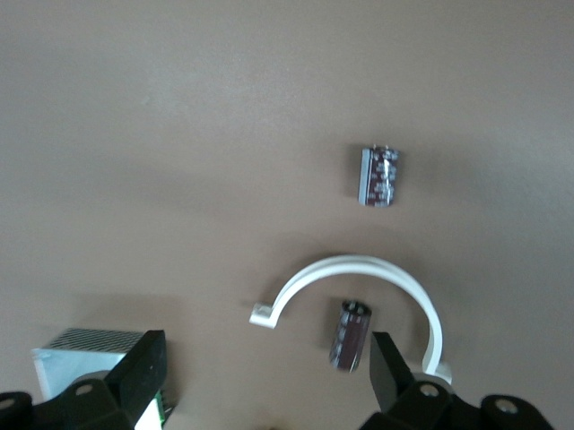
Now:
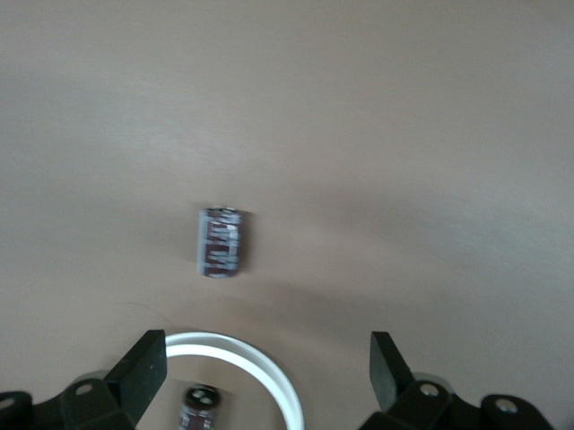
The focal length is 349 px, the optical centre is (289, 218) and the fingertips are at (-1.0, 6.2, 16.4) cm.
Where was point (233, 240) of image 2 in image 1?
[392, 174]
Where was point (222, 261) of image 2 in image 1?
[383, 192]
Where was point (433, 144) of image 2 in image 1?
out of view
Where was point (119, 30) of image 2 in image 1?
out of view
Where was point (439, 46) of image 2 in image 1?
out of view
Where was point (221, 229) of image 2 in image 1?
[383, 165]
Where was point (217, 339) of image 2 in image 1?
[366, 261]
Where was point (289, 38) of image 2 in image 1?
out of view
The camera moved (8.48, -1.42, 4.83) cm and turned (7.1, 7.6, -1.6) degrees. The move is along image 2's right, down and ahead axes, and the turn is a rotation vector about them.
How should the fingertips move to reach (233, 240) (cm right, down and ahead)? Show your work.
Same point in image 1: (392, 174)
Lens distortion: small
With the camera's turn undone = (392, 174) rotated by (-7.1, -7.6, 1.6) degrees = (343, 220)
Disparity in x = 343 − 233 = 110 px
Pixels from centre = 343 − 289 = 54 px
Depth = (focal length × move right − pixels from centre × move ahead) / disparity = (349 × 8.48 − 54 × 4.83) / 110 = (2959.52 − 260.82) / 110 = 2698.7 / 110 = 24.5 cm
Right of the camera = (x − centre x) × depth / focal length = (233 − 289) × 24.5 / 349 = -3.9 cm
Down from the camera = (y − centre y) × depth / focal length = (240 − 218) × 24.5 / 349 = 1.5 cm
Offset = (right, down, depth) − fingertips = (-3.9, 1.5, 24.5) − (-1.0, 6.2, 16.4) = (-2.9, -4.7, 8.1) cm
Between the fingers? no
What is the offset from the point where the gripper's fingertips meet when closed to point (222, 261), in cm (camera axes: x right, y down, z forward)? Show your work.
Same point in image 1: (383, 192)
Lens distortion: small
With the camera's turn undone = (383, 192) rotated by (-7.1, -7.6, 1.6) degrees = (335, 237)
Disparity in x = 335 − 222 = 113 px
Pixels from centre = 335 − 289 = 46 px
Depth = (focal length × move right − pixels from centre × move ahead) / disparity = (349 × 8.48 − 46 × 4.83) / 113 = (2959.52 − 222.18) / 113 = 2737.34 / 113 = 24.2 cm
Right of the camera = (x − centre x) × depth / focal length = (222 − 289) × 24.2 / 349 = -4.6 cm
Down from the camera = (y − centre y) × depth / focal length = (261 − 218) × 24.2 / 349 = 3.0 cm
Offset = (right, down, depth) − fingertips = (-4.6, 3.0, 24.2) − (-1.0, 6.2, 16.4) = (-3.6, -3.2, 7.8) cm
Between the fingers? no
